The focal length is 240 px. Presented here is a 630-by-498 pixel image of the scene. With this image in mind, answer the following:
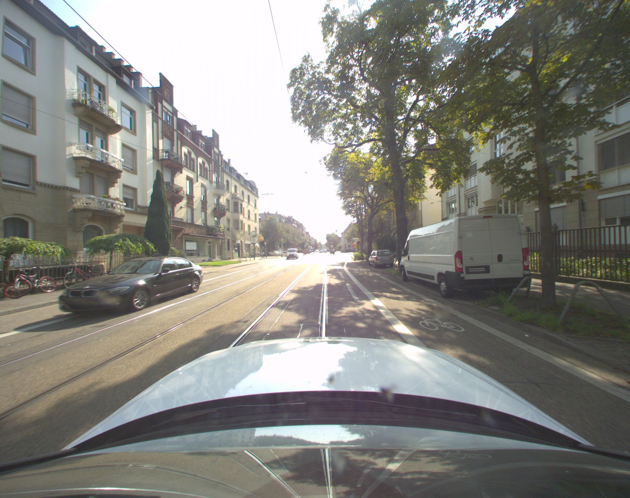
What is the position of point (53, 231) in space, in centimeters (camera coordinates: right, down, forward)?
(-1684, -100, 1494)

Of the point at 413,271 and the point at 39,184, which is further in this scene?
the point at 39,184

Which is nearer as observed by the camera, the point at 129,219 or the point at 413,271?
the point at 413,271

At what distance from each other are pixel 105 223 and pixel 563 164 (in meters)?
25.1

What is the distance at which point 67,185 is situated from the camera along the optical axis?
15476mm

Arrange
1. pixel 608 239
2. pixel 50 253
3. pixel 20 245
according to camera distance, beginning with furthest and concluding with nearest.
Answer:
pixel 50 253 > pixel 20 245 > pixel 608 239

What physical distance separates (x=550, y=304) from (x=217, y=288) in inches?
421

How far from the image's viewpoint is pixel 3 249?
9.40 meters

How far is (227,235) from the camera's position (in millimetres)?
40902

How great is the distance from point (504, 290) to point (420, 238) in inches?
141

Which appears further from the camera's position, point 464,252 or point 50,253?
point 50,253

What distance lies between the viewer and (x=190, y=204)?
30.2 m

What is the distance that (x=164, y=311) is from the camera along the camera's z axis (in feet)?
20.3

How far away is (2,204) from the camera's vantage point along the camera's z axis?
12585 millimetres

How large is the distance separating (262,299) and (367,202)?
24.8m

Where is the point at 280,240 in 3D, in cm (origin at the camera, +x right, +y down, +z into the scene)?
(-1315, -245, 7953)

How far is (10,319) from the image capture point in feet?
19.3

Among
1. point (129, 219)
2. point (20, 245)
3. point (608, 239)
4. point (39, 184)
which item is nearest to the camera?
point (608, 239)

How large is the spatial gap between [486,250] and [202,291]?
32.5 feet

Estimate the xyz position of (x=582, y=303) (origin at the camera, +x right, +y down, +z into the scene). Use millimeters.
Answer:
(5942, 1236, 5329)

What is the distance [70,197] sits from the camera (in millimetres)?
15597

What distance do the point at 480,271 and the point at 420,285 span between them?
334 centimetres

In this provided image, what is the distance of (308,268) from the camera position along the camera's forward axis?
785 inches
